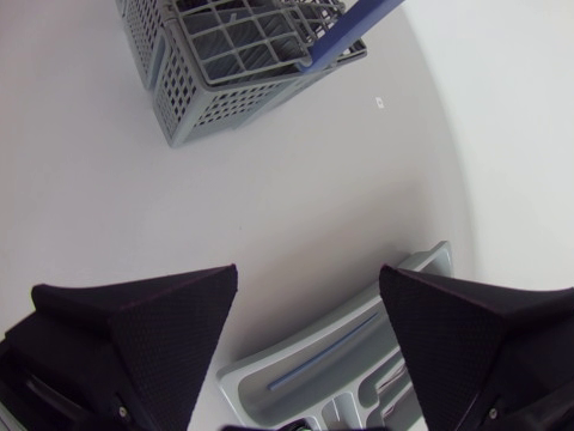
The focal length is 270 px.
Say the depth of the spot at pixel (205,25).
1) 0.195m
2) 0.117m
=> 2
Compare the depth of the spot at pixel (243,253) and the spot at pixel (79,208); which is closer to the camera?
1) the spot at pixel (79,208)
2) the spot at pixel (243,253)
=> 1
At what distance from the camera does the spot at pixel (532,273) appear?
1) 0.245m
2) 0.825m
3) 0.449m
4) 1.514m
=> 3
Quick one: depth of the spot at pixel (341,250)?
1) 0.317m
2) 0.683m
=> 1
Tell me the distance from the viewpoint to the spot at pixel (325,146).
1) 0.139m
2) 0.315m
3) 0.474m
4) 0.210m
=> 2
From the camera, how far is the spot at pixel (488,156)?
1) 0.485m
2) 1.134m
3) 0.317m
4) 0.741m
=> 1
